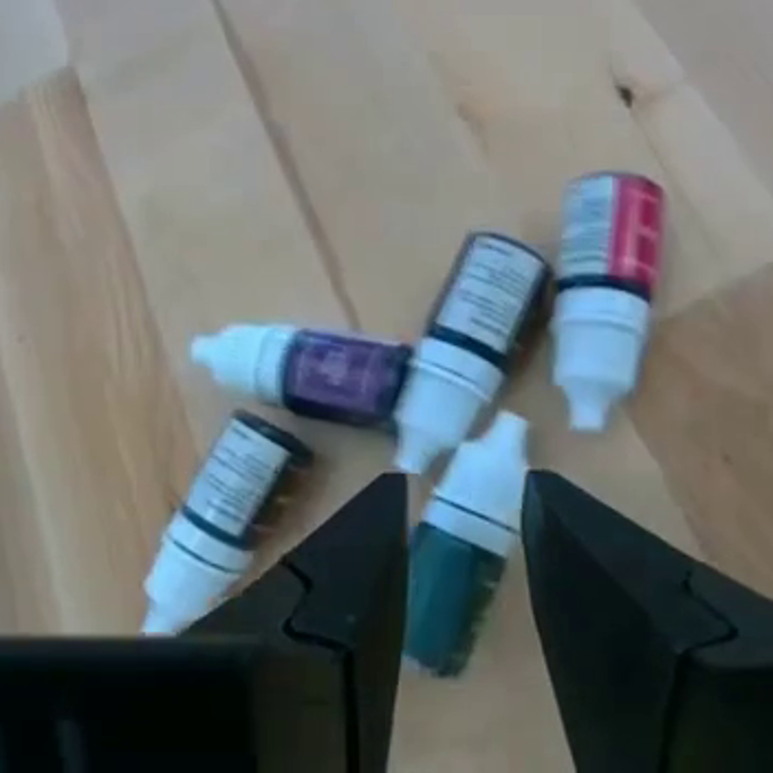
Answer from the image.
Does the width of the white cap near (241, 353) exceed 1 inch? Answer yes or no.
no
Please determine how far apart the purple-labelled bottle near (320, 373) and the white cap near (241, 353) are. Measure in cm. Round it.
2
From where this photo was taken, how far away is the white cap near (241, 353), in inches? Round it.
6
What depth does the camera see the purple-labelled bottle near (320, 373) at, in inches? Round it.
6
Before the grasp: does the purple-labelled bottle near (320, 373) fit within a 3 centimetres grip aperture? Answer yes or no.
yes
